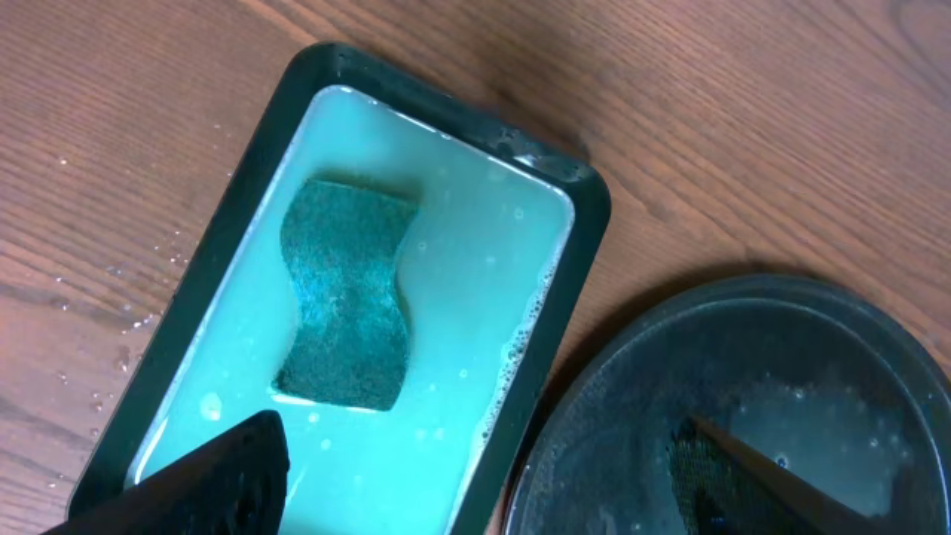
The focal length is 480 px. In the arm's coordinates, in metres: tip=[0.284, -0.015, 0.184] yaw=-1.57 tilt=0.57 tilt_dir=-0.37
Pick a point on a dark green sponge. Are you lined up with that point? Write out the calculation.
Dark green sponge: at (348, 222)
Where the gripper would land: (404, 351)
Error right in the picture ≈ -0.032 m
Error up in the picture ≈ 0.069 m
Picture right, in the arm's axes = (cos(yaw), sin(yaw)) = (cos(-1.57), sin(-1.57)) = (0.001, -1.000)
Picture up, in the arm's axes = (-sin(yaw), cos(yaw)) = (1.000, 0.001)
Move = error right · picture right + error up · picture up = -0.032 · (0.001, -1.000) + 0.069 · (1.000, 0.001) = (0.069, 0.032) m
Target = tip + move = (0.284, -0.015) + (0.069, 0.032) = (0.353, 0.017) m
Distance to move = √(0.069² + 0.032²) = 0.076 m
Lined up (within 0.02 m)? 0.076 ≥ 0.02, so no
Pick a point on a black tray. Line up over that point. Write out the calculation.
Black tray: at (329, 64)
Where the gripper would land: (404, 351)
Error right in the picture ≈ -0.045 m
Error up in the picture ≈ 0.155 m
Picture right, in the arm's axes = (cos(yaw), sin(yaw)) = (cos(-1.57), sin(-1.57)) = (0.001, -1.000)
Picture up, in the arm's axes = (-sin(yaw), cos(yaw)) = (1.000, 0.001)
Move = error right · picture right + error up · picture up = -0.045 · (0.001, -1.000) + 0.155 · (1.000, 0.001) = (0.155, 0.045) m
Target = tip + move = (0.284, -0.015) + (0.155, 0.045) = (0.439, 0.030) m
Distance to move = √(0.155² + 0.045²) = 0.161 m
Lined up before moving (within 0.02 m)? 0.161 ≥ 0.02, so no
